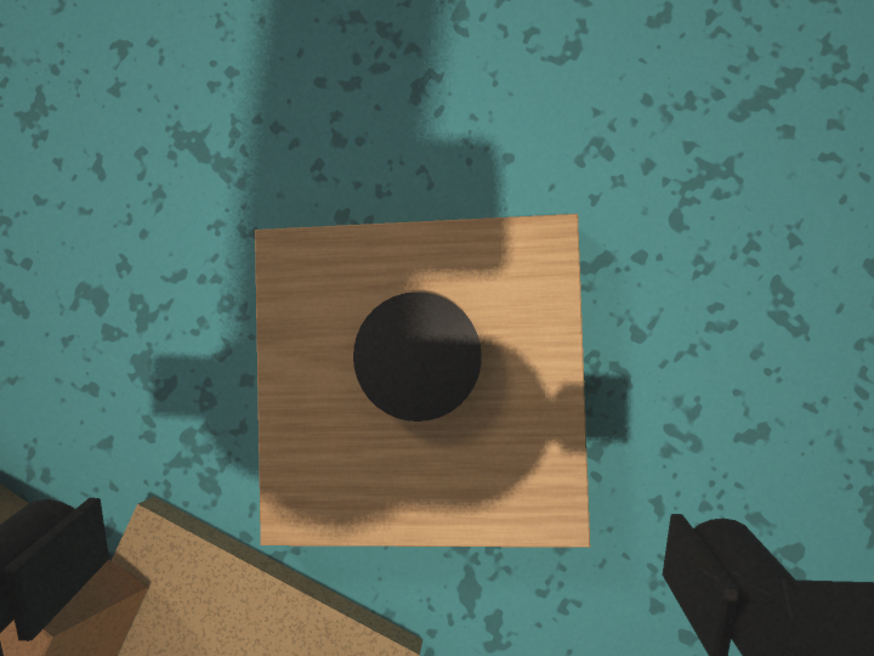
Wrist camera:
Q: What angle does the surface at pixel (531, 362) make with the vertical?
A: About 90 deg.
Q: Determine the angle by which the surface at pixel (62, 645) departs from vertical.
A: About 8 deg.
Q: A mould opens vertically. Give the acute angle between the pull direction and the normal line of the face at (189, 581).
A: About 0 deg.
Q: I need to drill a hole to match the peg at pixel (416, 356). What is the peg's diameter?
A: About 4 cm.
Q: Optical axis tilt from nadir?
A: About 5 deg.
